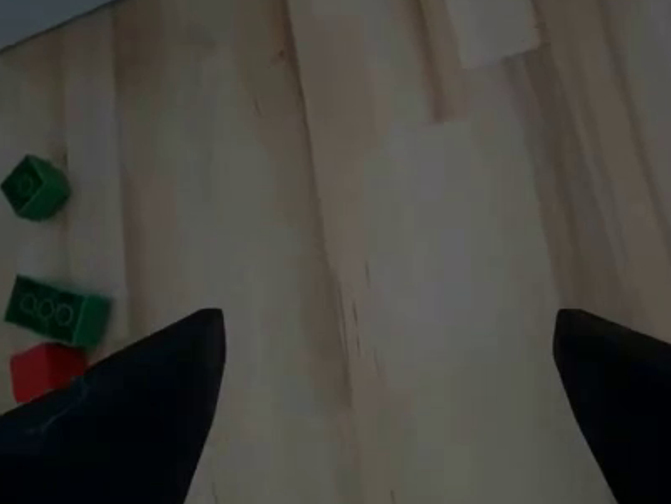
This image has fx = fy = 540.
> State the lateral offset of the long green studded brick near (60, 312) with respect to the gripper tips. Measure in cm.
left: 18 cm
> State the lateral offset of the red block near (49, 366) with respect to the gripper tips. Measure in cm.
left: 19 cm
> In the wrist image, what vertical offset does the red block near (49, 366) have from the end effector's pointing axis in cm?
down: 13 cm
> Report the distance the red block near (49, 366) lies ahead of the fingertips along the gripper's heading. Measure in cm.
18 cm
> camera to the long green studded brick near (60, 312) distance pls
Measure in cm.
33 cm
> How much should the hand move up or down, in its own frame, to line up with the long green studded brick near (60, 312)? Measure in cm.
down: 10 cm
